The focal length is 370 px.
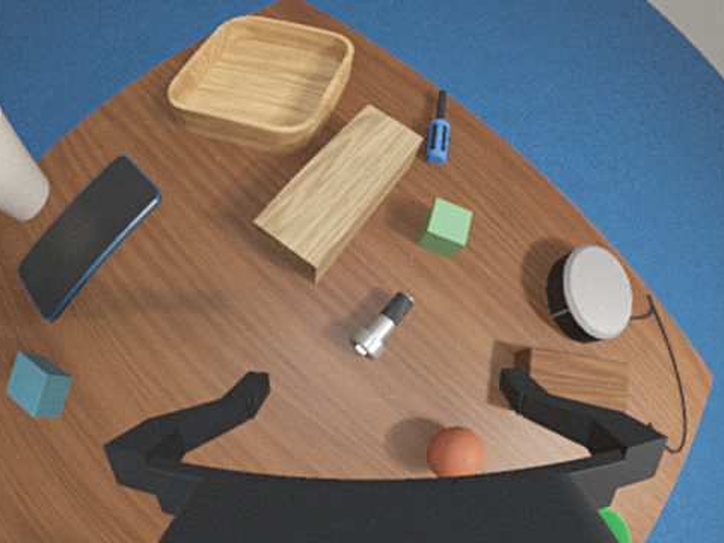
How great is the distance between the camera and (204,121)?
0.911ft

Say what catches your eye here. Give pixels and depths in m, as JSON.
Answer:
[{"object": "cube", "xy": [444, 228], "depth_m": 0.268}, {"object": "bolt", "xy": [380, 326], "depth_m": 0.249}, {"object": "can", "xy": [589, 294], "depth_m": 0.266}, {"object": "ball", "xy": [454, 453], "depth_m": 0.212}, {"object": "screwdriver", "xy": [438, 134], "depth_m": 0.310}, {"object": "block", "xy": [337, 192], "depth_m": 0.252}]

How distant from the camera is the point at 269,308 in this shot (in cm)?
26.2

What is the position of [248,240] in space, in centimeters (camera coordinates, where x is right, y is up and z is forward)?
(-8.7, 2.4, 27.5)

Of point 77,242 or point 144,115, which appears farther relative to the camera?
point 144,115

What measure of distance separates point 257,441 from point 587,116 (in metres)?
1.661

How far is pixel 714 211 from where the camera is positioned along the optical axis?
130.5 centimetres

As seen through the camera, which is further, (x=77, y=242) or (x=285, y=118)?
(x=285, y=118)

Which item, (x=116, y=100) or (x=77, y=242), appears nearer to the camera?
(x=77, y=242)

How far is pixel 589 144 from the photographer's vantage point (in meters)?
1.224

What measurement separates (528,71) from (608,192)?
611mm

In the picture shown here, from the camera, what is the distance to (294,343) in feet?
0.843

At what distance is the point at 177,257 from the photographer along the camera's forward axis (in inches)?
10.34

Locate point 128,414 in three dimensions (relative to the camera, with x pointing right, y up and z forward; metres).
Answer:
(-0.171, -0.103, 0.221)

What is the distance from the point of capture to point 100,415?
21.6cm

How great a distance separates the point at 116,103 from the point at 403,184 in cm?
30.5

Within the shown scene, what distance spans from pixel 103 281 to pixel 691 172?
228.4cm

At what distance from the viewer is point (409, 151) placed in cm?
27.3
